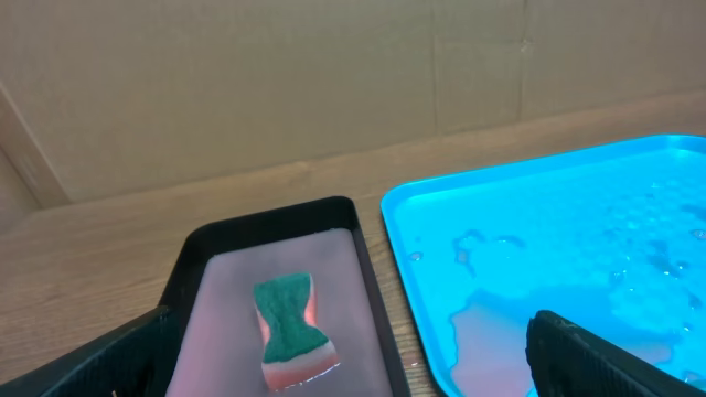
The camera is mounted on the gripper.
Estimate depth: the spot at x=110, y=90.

~21.6 inches.

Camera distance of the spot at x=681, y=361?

~9.2 inches.

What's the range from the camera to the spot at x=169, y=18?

~19.9 inches.

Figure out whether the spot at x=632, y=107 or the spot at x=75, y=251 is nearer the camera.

The spot at x=75, y=251.

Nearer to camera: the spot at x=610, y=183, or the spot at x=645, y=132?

The spot at x=610, y=183.

